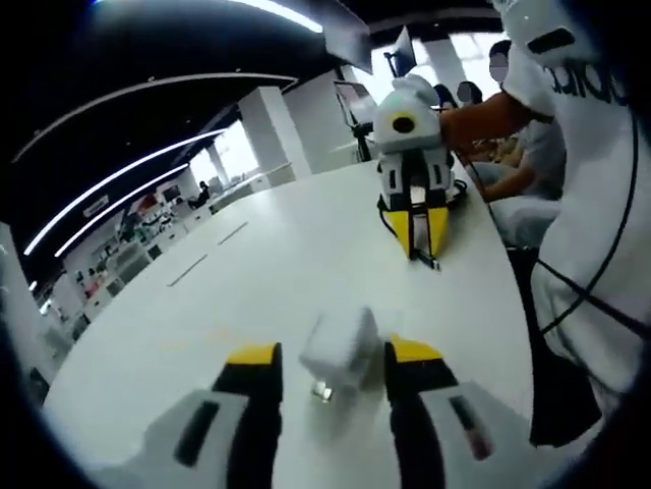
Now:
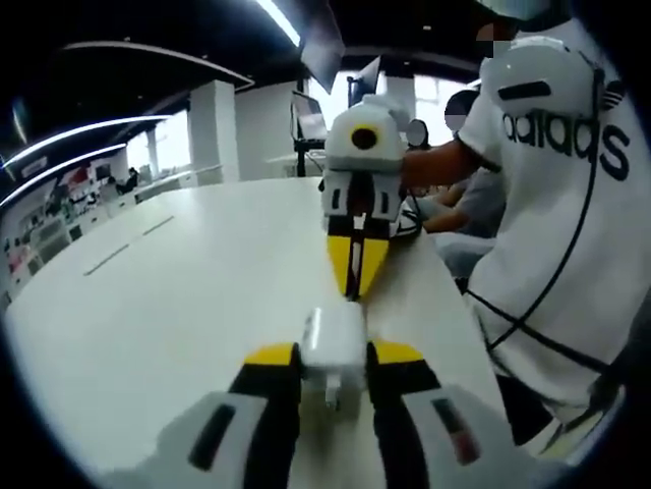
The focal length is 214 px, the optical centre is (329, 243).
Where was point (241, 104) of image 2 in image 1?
[292, 102]
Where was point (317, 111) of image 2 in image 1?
[365, 94]
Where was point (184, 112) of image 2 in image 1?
[238, 122]
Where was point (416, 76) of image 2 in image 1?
[451, 36]
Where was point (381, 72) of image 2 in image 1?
[417, 40]
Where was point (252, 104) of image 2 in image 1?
[303, 100]
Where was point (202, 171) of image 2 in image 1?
[272, 172]
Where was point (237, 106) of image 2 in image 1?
[288, 105]
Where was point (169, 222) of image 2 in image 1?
[243, 228]
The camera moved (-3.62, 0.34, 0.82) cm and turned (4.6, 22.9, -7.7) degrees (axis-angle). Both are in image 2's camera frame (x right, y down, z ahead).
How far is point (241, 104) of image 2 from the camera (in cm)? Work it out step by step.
Match in image 1: (292, 102)
Lens distortion: too large to triangulate
Depth by eye ≈ 419.3 cm
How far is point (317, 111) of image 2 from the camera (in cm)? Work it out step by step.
Match in image 1: (365, 94)
Lens distortion: too large to triangulate
Depth by eye ≈ 99.6 cm
